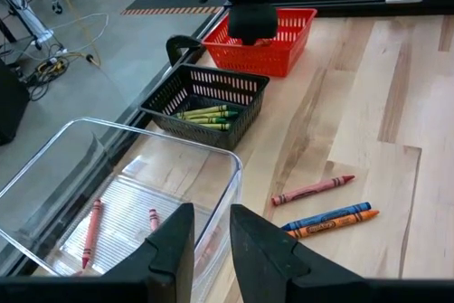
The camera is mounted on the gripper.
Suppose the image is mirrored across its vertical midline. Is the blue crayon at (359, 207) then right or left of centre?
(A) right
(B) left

(B)

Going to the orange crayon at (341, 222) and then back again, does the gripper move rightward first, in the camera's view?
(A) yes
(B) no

(A)

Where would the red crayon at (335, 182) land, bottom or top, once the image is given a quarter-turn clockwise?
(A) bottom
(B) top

(A)

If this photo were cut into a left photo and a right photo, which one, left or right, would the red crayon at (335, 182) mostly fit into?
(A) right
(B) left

(A)

